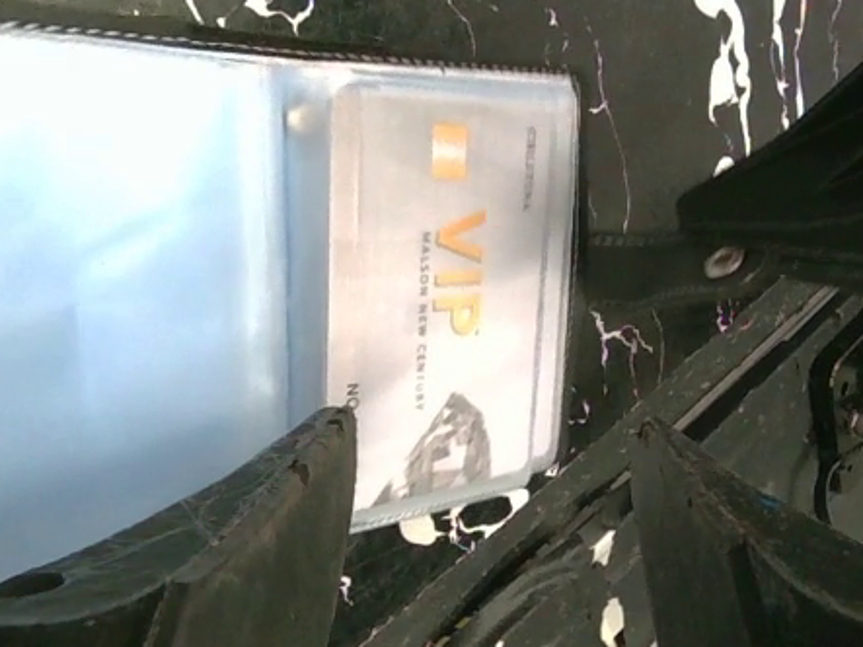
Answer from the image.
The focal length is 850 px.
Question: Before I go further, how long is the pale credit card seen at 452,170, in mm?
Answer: It's about 96 mm long.

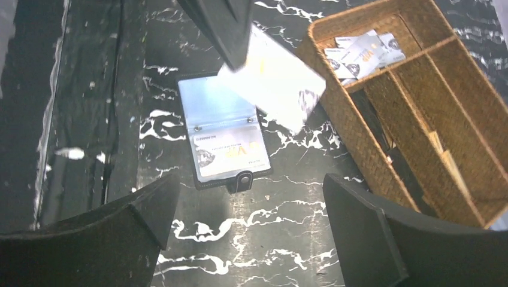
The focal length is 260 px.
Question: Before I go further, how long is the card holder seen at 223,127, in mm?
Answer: It's about 167 mm long.

